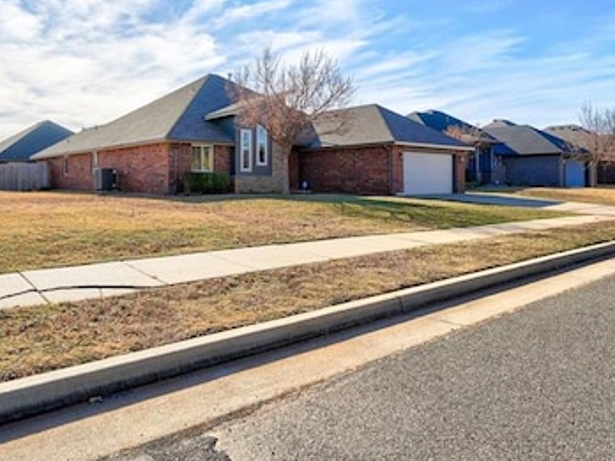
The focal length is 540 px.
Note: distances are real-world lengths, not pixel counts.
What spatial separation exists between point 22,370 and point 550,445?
3.49 m

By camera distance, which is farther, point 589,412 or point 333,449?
point 589,412

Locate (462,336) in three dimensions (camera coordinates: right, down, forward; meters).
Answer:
(1.44, 1.00, 5.56)

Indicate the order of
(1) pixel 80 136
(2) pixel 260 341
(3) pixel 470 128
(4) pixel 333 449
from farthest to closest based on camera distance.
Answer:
1. (3) pixel 470 128
2. (1) pixel 80 136
3. (2) pixel 260 341
4. (4) pixel 333 449

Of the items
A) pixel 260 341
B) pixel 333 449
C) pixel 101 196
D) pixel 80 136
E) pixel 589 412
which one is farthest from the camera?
pixel 80 136

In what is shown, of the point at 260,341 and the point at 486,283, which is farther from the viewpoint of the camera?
the point at 486,283

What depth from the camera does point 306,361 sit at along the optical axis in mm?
4786

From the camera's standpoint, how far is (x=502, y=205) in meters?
21.0

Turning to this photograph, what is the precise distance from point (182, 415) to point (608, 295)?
5987 mm

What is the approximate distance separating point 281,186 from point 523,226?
12.0 m

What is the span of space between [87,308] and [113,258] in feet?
8.91

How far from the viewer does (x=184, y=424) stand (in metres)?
3.55

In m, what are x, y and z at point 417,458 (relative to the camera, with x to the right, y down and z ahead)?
(0.59, 1.26, 3.25)

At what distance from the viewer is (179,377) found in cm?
433

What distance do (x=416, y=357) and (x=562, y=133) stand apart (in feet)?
176

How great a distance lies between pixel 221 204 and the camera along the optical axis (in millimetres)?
17278

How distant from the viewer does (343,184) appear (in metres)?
26.2

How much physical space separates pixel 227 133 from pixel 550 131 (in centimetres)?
4167

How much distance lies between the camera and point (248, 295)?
615cm

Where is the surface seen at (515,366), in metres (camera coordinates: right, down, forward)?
(1.63, 1.08, 4.76)

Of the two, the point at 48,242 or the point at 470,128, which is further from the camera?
the point at 470,128

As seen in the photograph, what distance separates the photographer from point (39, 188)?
3253 cm

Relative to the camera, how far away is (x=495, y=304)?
6.93 meters
